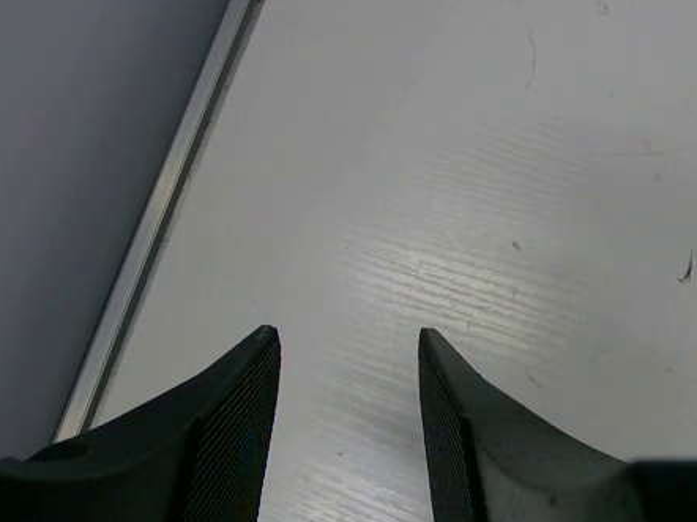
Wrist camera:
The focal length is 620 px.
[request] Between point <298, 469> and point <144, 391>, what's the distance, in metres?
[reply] Estimated: 0.079 m.
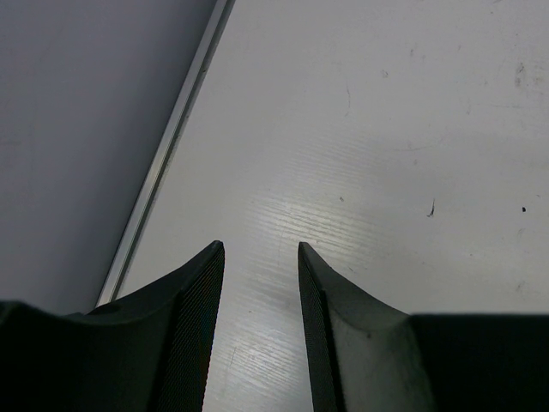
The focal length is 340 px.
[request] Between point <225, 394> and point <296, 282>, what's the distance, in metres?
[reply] Estimated: 0.100 m.
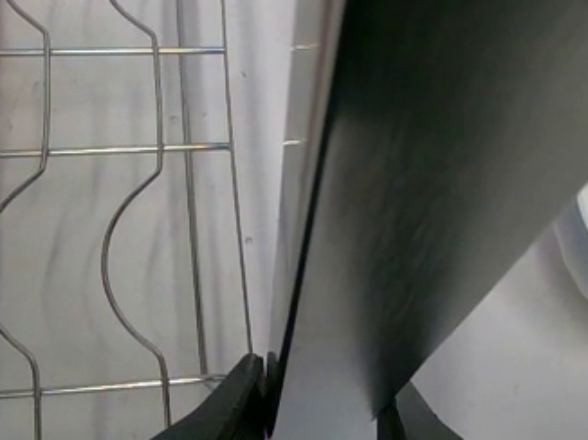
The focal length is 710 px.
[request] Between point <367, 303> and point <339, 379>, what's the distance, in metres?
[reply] Estimated: 0.028 m.
